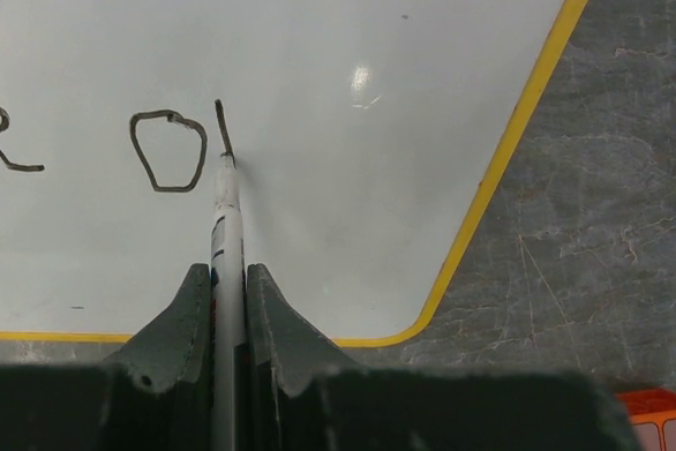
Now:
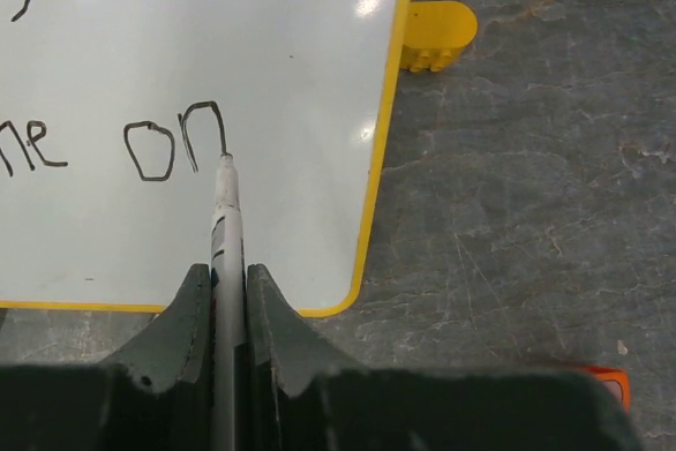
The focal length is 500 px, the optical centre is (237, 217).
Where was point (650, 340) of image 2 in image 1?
out of view
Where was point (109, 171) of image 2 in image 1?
[109, 183]
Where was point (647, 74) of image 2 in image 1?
out of view
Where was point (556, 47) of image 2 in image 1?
[653, 2]
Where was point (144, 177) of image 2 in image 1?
[159, 186]
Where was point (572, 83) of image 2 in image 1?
[667, 49]
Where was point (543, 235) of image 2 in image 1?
[619, 238]
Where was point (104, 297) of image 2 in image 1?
[96, 329]
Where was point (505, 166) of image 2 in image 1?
[582, 153]
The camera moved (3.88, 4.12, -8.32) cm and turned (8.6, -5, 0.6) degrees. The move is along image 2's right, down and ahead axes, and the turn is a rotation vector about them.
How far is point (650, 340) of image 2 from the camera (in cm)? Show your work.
Match in image 1: out of view, so can't triangulate
Estimated depth ≈ 34.7 cm
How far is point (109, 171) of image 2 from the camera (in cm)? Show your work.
Match in image 1: (109, 183)
Lens distortion: small
Corrected for the turn = (109, 183) rotated by (-8.6, 5, -0.6) degrees = (155, 259)
Shift in y = 259 - 171 = 88 px
Pixels from centre = 259 - 217 = 42 px
Depth = (focal length · move down - pixels from centre · move ahead) / shift = (500 · 4.12 - 42 · (-8.32)) / 88 = (2060 - (-349.44)) / 88 = 2409.44 / 88 = 27.4 cm
